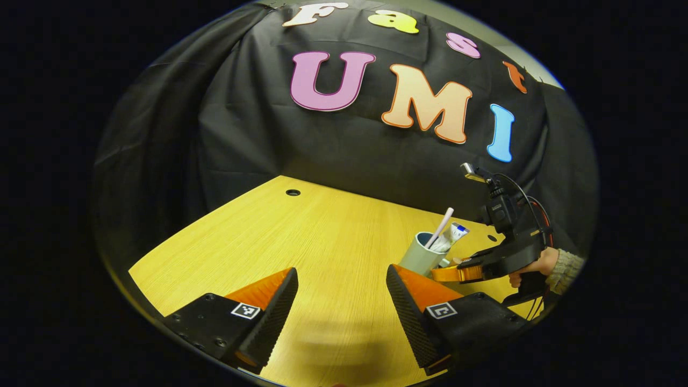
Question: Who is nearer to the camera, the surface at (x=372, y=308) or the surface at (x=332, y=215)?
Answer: The surface at (x=372, y=308) is nearer.

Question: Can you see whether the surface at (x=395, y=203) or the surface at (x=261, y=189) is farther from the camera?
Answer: The surface at (x=395, y=203) is further away.

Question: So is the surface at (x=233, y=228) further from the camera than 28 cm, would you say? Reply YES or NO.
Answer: YES.

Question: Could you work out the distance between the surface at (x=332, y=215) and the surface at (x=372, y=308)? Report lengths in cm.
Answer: 34 cm

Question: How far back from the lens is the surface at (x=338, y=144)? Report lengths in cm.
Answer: About 61 cm.

